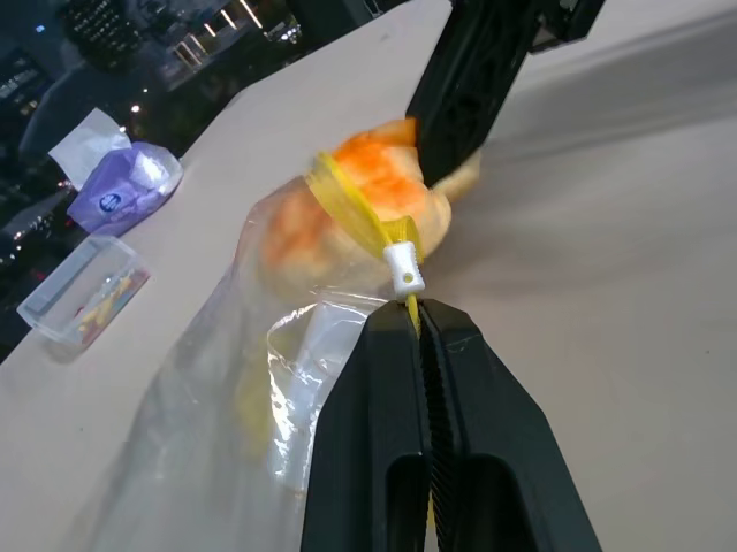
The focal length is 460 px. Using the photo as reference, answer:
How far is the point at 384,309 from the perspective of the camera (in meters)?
0.095

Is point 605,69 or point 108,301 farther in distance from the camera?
point 108,301

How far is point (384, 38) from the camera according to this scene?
1.712ft

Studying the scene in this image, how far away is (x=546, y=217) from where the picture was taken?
187mm

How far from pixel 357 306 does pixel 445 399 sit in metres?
0.075

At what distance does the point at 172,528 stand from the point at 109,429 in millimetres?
110

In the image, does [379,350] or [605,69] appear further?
[605,69]

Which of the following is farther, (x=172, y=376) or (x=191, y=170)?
(x=191, y=170)

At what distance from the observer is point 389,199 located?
15.1cm

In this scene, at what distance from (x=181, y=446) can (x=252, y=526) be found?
73mm

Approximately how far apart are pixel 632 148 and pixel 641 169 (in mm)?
15

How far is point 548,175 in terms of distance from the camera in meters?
0.204

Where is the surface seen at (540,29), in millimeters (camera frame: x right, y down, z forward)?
(64, -93, 167)

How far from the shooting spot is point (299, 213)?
15.5cm

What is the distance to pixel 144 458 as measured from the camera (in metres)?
0.230

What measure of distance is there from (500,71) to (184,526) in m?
0.217

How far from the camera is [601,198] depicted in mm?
178

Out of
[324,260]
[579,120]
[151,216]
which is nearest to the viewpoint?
[324,260]

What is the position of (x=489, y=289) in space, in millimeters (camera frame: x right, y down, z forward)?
(48, 5, 179)

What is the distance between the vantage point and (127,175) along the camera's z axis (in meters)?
0.549

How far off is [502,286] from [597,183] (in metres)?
0.060

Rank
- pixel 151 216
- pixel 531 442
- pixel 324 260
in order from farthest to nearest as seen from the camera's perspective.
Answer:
pixel 151 216 → pixel 324 260 → pixel 531 442

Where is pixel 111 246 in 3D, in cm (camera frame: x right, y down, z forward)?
(-24.9, -3.0, 43.5)
